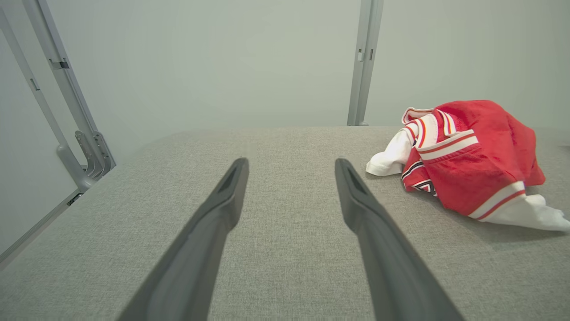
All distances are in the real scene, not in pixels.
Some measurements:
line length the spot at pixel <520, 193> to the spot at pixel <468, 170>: 5 centimetres
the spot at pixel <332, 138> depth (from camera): 43 centimetres
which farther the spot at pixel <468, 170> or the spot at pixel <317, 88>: the spot at pixel <317, 88>
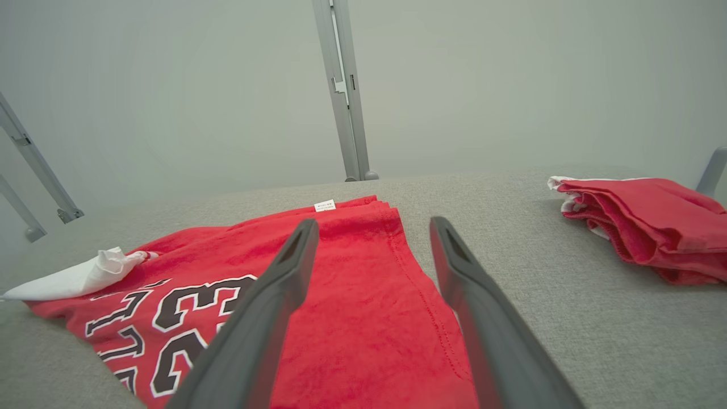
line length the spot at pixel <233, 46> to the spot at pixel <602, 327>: 82 centimetres
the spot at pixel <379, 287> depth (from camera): 24 centimetres
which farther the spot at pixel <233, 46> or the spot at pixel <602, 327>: the spot at pixel <233, 46>
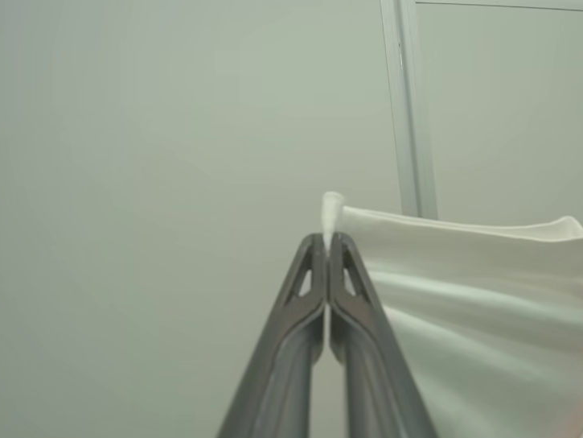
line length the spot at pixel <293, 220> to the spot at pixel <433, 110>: 26 centimetres
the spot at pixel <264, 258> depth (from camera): 52 centimetres
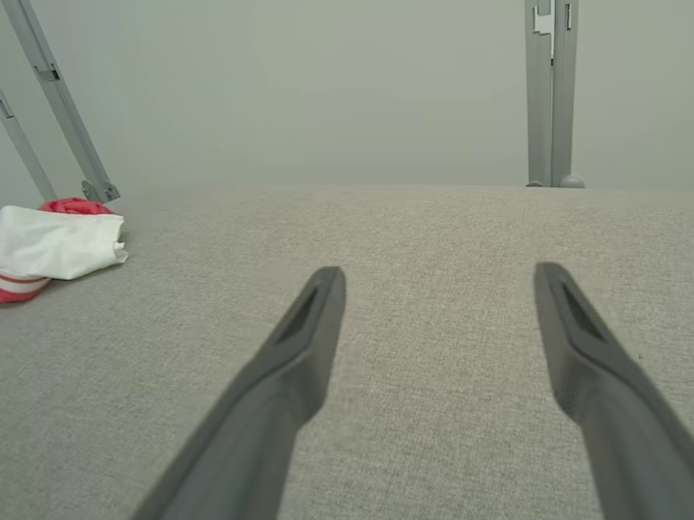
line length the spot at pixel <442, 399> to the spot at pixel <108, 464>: 18 centimetres
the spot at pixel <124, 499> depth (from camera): 26 centimetres
